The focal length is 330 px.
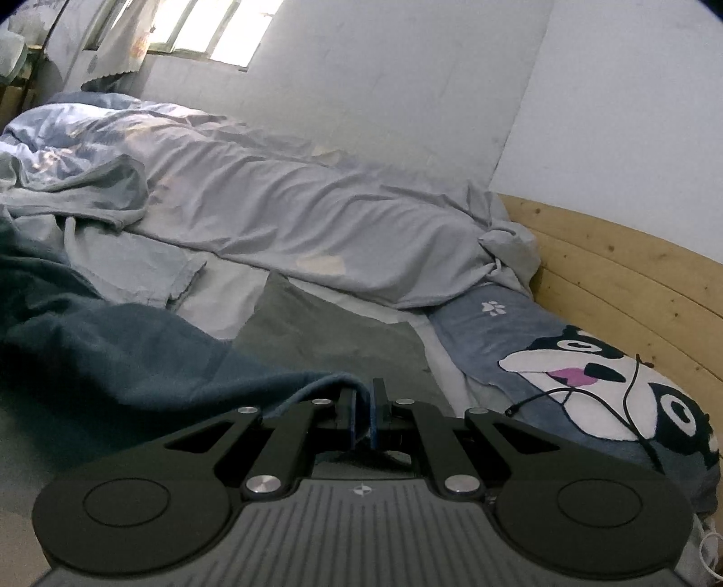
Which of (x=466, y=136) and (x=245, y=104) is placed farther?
(x=466, y=136)

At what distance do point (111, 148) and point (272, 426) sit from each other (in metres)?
0.966

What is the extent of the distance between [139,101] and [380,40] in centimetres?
100.0

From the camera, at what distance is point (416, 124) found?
1.229 meters

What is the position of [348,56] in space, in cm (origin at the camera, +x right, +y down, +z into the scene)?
(-4.9, -99.2, 108.7)

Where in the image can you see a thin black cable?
(644, 442)

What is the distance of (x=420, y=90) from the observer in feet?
3.856

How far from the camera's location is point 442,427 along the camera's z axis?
79 millimetres

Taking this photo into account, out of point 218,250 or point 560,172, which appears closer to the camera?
point 218,250

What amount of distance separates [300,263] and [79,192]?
0.490m

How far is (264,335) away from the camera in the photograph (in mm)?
323

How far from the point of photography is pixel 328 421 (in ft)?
0.302

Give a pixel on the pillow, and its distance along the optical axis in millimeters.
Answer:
[587,393], 295 millimeters

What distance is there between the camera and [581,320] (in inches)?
27.05

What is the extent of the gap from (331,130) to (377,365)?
1127mm

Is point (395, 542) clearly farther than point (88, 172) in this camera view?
No

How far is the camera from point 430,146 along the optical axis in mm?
1271

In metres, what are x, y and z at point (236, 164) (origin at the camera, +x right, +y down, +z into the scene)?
(-0.318, -0.357, 0.770)

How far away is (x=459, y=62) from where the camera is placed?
1.140m
